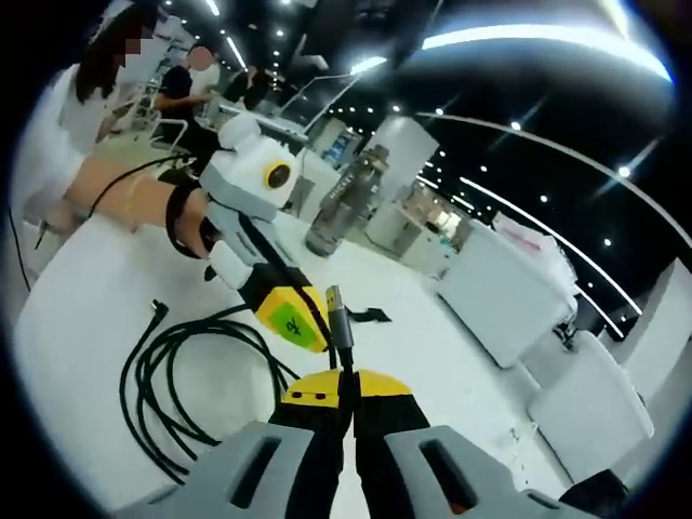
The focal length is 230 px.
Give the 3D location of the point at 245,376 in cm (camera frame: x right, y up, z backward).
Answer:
(-9.6, -10.2, -16.5)

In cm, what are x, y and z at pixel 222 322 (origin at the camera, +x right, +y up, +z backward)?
(-13.3, -6.2, -19.3)

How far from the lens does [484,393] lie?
35.5 cm

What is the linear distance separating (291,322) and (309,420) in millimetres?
79

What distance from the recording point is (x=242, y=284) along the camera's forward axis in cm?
13.5

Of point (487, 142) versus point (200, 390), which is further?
point (487, 142)

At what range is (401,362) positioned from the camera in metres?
0.31

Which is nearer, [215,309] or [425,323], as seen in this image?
[215,309]

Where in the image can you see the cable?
(171, 373)

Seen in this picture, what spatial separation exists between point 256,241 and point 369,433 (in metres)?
0.17

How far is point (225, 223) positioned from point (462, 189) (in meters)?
5.69

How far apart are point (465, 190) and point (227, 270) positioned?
18.771 feet

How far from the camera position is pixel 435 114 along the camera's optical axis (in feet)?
11.87

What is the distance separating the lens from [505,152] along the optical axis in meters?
3.17

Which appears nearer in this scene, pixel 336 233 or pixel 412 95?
pixel 336 233

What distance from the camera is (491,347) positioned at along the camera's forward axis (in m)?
0.53

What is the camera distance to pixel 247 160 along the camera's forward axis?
150 mm

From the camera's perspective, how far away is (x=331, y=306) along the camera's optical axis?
11.7 cm
